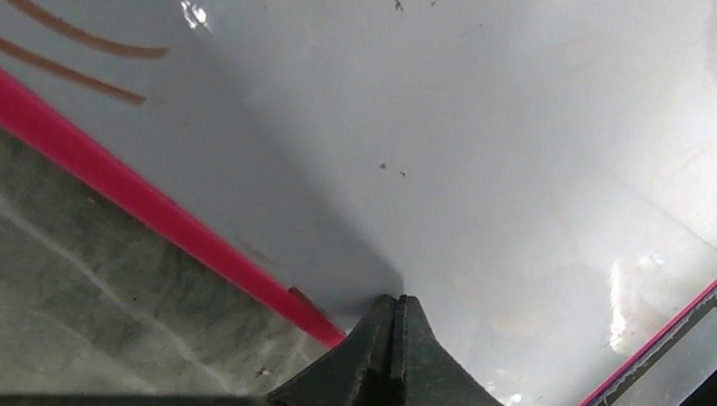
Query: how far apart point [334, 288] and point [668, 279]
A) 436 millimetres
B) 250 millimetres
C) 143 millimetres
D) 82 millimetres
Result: B)
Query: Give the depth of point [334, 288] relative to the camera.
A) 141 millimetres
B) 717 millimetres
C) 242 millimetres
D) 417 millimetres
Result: A)
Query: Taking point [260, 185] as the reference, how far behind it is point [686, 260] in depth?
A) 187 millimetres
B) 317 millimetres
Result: A)
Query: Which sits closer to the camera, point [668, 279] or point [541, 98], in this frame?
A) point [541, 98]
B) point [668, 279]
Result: A)
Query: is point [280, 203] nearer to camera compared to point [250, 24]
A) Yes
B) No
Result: B)
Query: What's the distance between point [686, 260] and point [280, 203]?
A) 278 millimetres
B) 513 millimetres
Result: A)
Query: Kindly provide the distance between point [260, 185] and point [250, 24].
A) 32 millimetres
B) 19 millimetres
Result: A)
